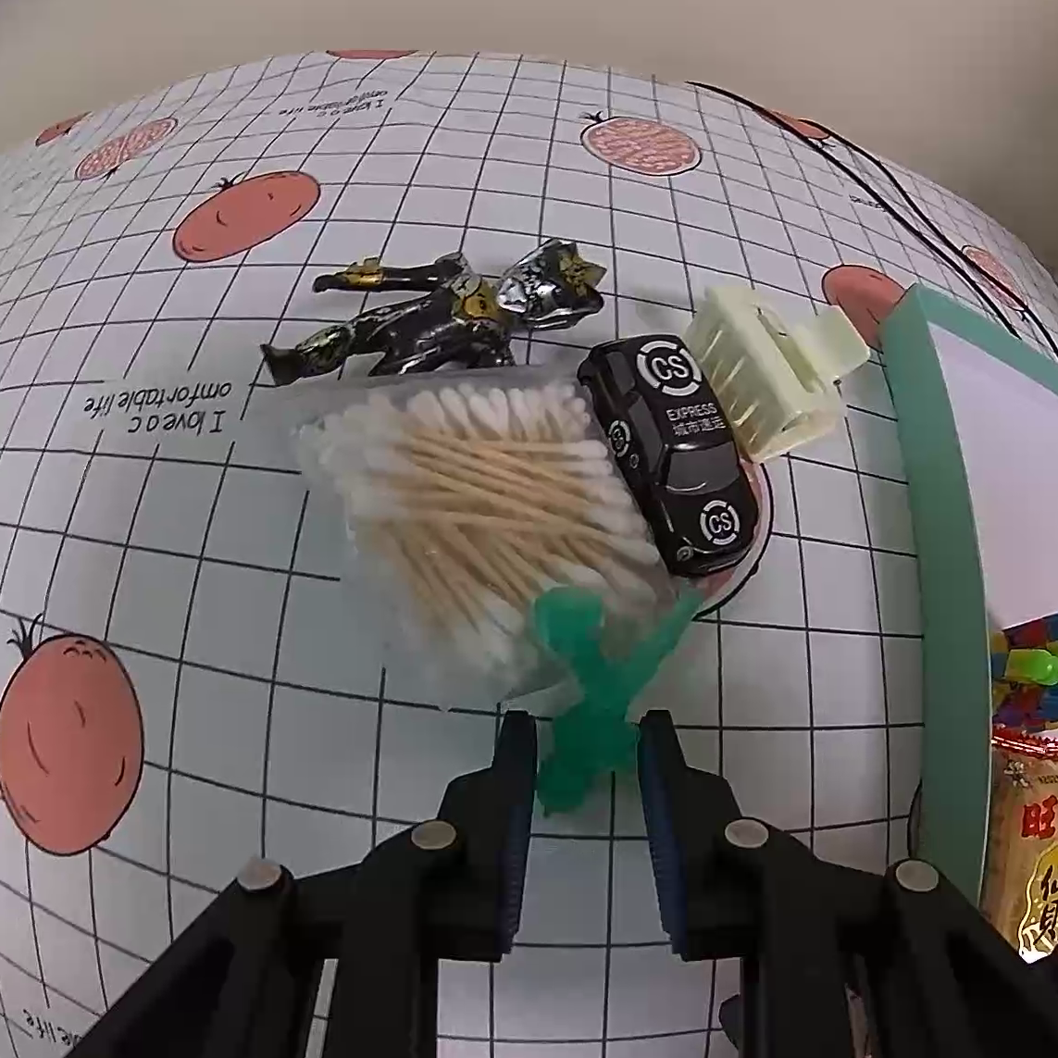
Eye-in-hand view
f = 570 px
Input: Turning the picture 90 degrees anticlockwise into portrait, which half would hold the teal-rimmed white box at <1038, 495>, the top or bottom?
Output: top
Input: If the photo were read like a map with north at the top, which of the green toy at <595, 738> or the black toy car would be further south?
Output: the green toy
